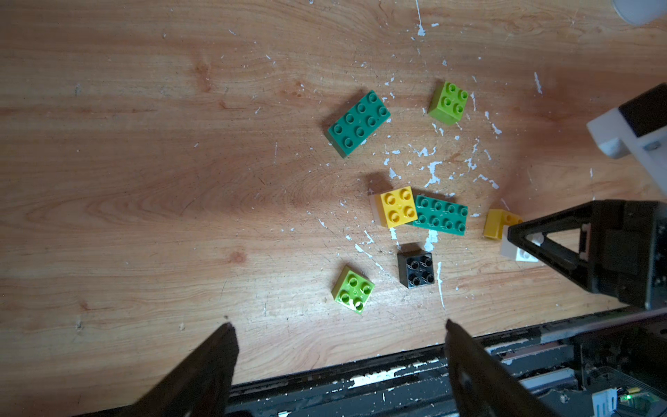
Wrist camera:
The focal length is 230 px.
Q: To get the yellow brick at (499, 218) sliding away from the long green brick at (364, 117), which side of it do I hit, right or left, camera view?
A: left
Q: Within the frame, could more equal-width items be lined up side by side to the right of the yellow brick at (499, 218) than to its left?
A: no
